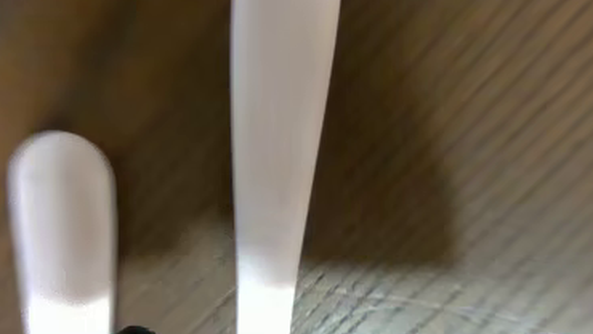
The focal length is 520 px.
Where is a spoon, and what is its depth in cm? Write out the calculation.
Location: (58, 174)
Edge pixels: (17, 258), (114, 251)
Size in the image = √((114 - 17)² + (258 - 251)²) = 97 px
True size ≈ 2.4 cm
Distance from the camera = focal length · true size / size in the image = 520 · 2.4 / 97 = 12.9 cm
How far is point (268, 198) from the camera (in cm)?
11.7
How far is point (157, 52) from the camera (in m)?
0.12
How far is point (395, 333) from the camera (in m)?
0.12
